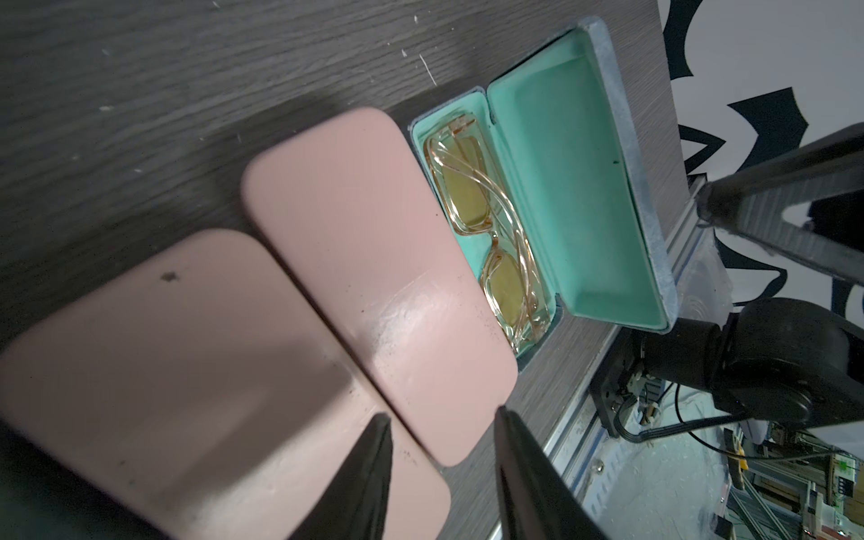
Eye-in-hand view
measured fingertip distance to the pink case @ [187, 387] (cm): 7.6
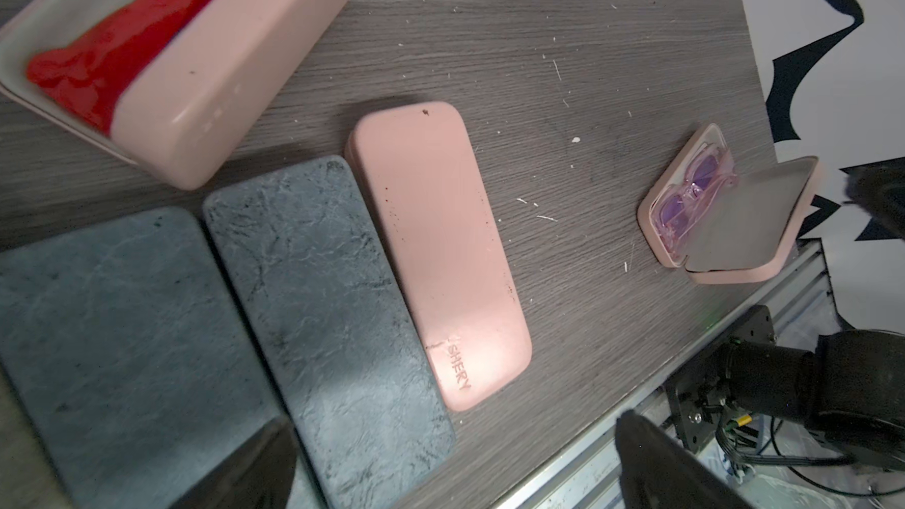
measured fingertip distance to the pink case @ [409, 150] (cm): 13.5
